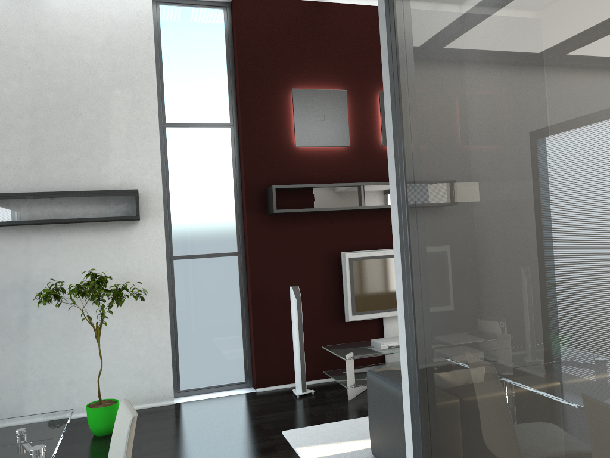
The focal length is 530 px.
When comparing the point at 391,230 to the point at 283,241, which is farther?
the point at 391,230

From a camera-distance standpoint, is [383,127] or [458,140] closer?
[458,140]

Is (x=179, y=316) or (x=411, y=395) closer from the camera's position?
(x=411, y=395)

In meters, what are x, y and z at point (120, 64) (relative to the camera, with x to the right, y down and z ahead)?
(-1.97, -1.75, 5.63)

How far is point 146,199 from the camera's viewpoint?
5663mm

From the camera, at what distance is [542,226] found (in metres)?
1.14

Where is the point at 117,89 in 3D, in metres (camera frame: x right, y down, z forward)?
(-1.99, -1.48, 5.62)

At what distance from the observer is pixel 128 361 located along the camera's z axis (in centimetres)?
555

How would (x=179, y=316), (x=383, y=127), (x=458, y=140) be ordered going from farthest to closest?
(x=383, y=127)
(x=179, y=316)
(x=458, y=140)

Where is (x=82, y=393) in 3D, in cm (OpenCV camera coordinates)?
(-228, 168, 541)

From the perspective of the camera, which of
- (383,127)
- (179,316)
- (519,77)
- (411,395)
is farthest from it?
(383,127)

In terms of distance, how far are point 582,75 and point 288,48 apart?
18.1ft

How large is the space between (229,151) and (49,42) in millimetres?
2153

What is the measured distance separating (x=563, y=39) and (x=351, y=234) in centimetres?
530

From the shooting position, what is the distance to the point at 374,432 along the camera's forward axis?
12.6 ft

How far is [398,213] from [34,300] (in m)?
4.73

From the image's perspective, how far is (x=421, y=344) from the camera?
1.67m

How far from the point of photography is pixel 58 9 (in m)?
5.47

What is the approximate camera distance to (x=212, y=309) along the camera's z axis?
19.8 feet

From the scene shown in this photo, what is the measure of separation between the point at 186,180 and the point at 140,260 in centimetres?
105

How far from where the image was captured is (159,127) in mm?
5922

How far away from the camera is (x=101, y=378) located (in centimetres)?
547

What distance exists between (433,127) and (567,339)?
706 mm
